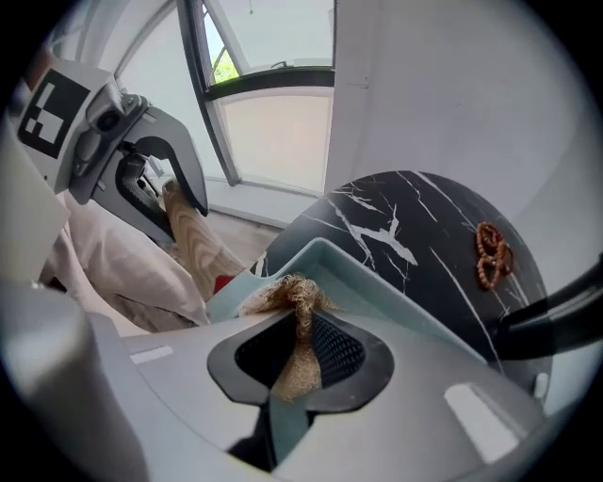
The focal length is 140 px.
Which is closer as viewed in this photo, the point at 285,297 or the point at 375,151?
the point at 285,297

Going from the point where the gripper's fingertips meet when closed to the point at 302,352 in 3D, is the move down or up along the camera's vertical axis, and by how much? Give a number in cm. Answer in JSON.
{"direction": "down", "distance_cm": 4.2}

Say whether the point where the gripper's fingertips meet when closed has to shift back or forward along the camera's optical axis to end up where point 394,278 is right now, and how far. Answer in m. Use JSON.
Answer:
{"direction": "forward", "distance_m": 0.023}

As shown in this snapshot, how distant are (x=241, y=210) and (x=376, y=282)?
3.870 ft

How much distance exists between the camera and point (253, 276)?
0.115m

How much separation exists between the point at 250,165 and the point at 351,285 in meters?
1.359

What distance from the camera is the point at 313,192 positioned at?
1174mm

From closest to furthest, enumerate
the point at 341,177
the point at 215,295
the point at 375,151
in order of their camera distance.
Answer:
the point at 215,295, the point at 375,151, the point at 341,177

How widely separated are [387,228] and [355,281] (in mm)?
93

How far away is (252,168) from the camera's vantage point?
1187 millimetres

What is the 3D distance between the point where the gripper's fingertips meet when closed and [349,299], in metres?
0.050

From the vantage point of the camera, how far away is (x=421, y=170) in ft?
1.446

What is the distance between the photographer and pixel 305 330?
10.2cm

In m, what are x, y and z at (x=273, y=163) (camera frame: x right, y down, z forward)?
(-0.240, -0.610, 1.082)

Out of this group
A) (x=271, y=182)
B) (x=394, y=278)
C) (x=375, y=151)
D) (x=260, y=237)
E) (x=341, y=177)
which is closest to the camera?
(x=394, y=278)

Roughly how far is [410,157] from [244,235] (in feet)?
3.684

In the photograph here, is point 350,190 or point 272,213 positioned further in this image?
point 272,213

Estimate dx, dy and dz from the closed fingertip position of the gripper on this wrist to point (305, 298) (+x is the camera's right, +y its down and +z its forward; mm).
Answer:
(9, -3, 3)

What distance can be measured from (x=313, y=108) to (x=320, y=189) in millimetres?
607

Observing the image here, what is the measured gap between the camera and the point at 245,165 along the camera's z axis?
46.39 inches

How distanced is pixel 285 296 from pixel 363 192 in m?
0.184

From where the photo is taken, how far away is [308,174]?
3.502 feet

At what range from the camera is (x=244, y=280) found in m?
0.111

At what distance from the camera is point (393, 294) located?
0.098 meters

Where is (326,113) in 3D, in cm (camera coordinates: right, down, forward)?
(13.5, -71.1, 65.8)

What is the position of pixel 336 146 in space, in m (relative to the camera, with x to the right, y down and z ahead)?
(0.131, -0.352, 0.488)

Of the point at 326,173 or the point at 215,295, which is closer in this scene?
the point at 215,295
